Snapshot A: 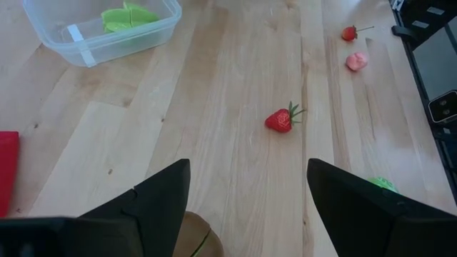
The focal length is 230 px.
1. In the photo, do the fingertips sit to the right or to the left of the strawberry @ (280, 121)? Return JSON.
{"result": "left"}
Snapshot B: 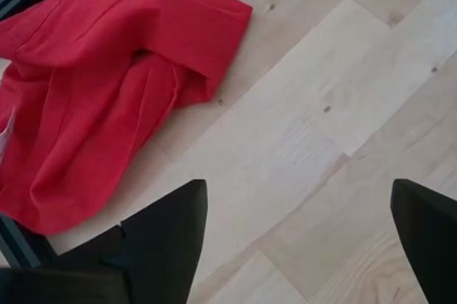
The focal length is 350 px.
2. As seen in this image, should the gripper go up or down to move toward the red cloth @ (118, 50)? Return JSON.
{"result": "up"}
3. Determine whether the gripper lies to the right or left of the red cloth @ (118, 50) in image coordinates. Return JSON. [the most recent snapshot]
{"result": "right"}
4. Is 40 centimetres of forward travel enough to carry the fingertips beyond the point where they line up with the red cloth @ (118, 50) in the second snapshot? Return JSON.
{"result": true}
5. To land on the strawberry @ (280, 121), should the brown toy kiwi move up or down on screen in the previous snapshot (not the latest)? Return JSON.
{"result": "up"}
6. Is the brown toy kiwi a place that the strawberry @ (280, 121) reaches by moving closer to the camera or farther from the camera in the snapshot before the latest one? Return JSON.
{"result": "closer"}
